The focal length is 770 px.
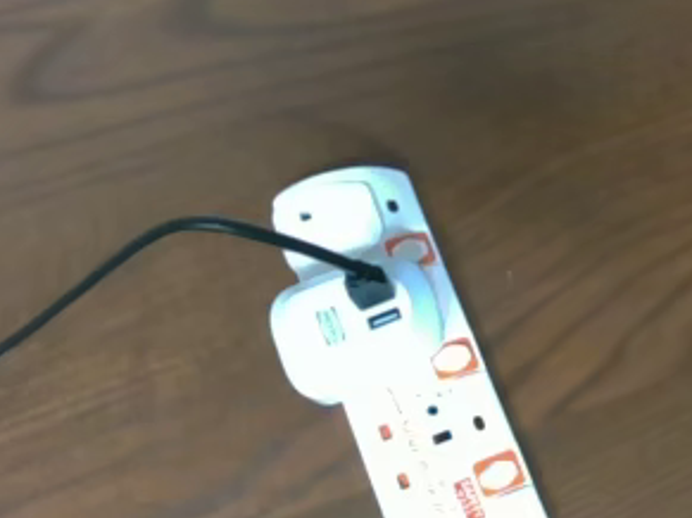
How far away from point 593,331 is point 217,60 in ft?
0.802

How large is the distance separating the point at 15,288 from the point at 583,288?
28.2cm

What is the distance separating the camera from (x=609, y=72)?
0.400m

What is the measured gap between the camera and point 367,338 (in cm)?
31.3

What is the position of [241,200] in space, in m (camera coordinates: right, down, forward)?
(-0.052, -0.029, 0.405)

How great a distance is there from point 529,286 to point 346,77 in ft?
0.489

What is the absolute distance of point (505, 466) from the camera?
0.323m

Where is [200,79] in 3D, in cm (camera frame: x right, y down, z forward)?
(-7.5, -9.5, 43.0)

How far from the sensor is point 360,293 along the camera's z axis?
31.7 cm

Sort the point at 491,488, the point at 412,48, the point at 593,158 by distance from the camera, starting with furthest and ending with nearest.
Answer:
the point at 412,48, the point at 593,158, the point at 491,488

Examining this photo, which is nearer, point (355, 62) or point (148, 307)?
point (148, 307)

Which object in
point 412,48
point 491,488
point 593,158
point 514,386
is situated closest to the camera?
point 491,488

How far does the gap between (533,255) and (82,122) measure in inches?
9.73

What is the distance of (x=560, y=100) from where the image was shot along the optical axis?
39.9cm

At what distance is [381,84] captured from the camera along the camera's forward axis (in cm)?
41.6

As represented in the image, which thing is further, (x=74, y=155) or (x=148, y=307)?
(x=74, y=155)

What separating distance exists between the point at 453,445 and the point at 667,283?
0.135 meters

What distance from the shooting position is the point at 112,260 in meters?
0.403

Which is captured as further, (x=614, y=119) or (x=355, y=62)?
(x=355, y=62)

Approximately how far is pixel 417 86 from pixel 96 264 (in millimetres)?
188

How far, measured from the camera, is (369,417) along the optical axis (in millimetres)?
336

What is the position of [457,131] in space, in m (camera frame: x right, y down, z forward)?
(0.059, -0.065, 0.401)

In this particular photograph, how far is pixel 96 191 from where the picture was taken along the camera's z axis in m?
0.417
